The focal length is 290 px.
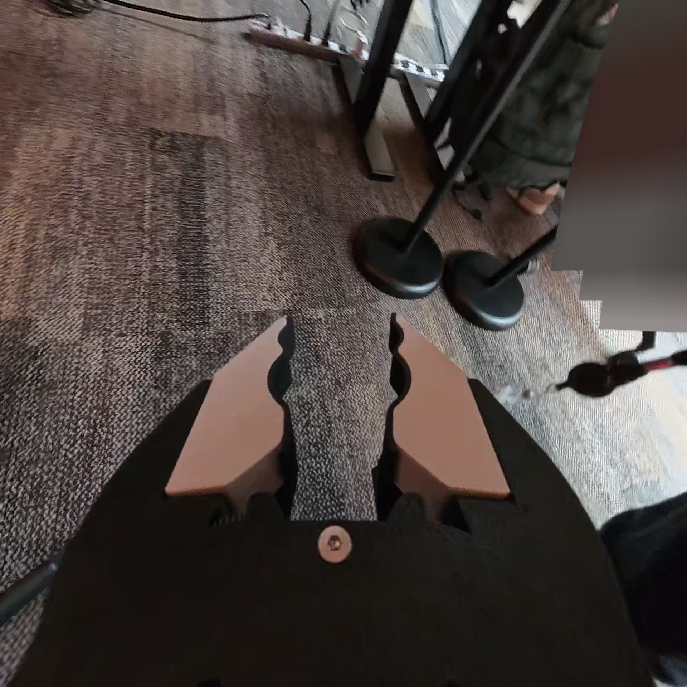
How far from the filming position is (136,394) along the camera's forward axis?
46.9cm

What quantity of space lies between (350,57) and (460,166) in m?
0.864

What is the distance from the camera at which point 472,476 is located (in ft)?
0.212

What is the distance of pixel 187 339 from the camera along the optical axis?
0.526 meters

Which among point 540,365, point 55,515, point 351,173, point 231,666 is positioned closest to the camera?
point 231,666

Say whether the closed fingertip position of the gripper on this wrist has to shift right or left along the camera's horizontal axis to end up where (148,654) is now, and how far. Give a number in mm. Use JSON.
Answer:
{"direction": "left", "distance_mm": 26}

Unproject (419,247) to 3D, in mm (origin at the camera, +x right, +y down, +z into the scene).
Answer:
(197, -247, 745)

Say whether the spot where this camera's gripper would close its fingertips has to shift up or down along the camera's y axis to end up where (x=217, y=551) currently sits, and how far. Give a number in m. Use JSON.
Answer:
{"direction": "down", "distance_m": 0.050}

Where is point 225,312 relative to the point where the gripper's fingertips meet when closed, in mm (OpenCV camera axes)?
(-231, -46, 412)

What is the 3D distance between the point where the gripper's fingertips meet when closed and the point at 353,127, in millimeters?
1022

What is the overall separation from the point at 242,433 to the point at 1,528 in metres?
0.550

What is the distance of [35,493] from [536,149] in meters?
1.098

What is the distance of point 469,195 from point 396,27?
1.557 ft

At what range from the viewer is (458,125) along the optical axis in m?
0.729

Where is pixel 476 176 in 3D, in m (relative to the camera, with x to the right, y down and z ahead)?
(0.366, -0.459, 0.792)

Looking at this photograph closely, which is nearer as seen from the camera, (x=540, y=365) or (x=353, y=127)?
(x=540, y=365)

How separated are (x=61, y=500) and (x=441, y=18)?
2354mm

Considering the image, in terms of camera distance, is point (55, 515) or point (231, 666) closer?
point (231, 666)

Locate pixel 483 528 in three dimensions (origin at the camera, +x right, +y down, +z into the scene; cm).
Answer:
(2.7, 3.6, 5.6)

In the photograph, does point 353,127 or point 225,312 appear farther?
point 353,127

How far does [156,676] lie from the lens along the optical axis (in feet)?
0.123

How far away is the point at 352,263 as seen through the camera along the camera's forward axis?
70.3 centimetres

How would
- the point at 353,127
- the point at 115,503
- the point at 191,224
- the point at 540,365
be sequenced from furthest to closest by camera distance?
the point at 353,127
the point at 540,365
the point at 191,224
the point at 115,503

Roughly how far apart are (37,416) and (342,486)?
477mm

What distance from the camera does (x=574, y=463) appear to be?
2.164 feet

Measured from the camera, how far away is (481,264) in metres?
0.787

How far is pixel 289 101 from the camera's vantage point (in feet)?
2.877
